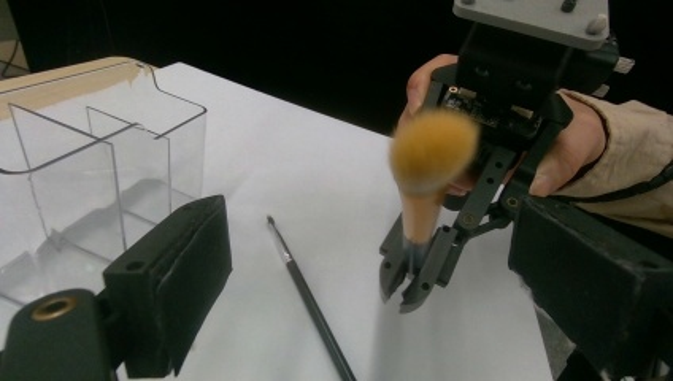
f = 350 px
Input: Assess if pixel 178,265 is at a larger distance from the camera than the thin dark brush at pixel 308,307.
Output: No
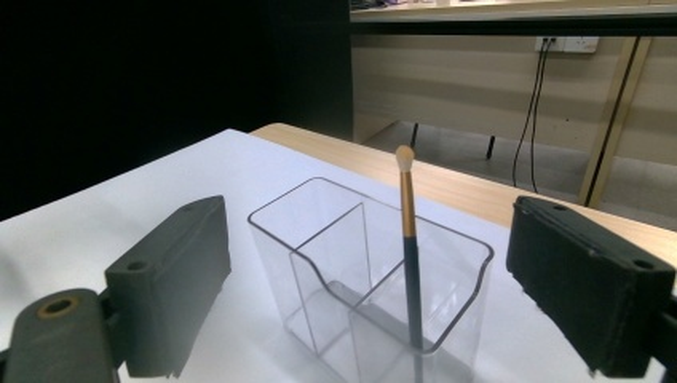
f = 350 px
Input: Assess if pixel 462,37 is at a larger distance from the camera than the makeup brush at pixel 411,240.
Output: Yes
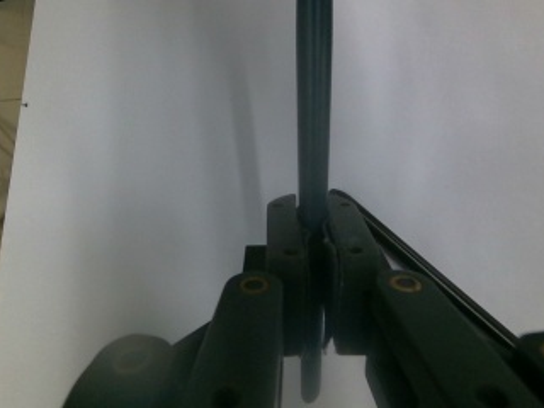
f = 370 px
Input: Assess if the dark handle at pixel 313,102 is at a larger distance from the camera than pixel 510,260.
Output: No
